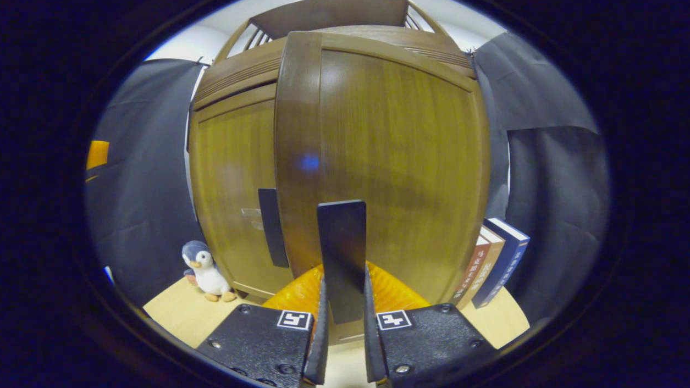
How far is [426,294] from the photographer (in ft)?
0.523

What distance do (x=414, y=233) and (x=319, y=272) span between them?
0.272 ft

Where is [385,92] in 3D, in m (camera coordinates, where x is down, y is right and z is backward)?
(-0.084, 0.029, -0.106)

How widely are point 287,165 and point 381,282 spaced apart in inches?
4.22

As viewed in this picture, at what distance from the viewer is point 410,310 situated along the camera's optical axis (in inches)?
2.40

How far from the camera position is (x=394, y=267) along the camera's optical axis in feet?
0.471

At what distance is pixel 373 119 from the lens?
113mm

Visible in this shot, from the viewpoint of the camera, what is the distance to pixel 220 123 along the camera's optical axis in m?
0.137

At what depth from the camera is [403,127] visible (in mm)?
113

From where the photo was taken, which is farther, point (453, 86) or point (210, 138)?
point (210, 138)

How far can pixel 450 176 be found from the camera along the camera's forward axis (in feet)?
0.397

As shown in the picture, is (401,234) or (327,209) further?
(401,234)

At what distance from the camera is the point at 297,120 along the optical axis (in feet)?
0.357

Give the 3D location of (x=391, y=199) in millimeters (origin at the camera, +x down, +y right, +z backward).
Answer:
(4, 34, -127)

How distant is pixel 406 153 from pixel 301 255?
117 mm

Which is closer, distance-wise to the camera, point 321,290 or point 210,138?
point 321,290

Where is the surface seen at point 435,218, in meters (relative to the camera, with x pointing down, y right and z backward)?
(0.023, 0.074, -0.130)

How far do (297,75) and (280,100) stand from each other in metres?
0.027

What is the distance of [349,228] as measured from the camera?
4.00 inches

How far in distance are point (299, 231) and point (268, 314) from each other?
0.076m

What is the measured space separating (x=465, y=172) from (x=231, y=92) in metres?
0.236
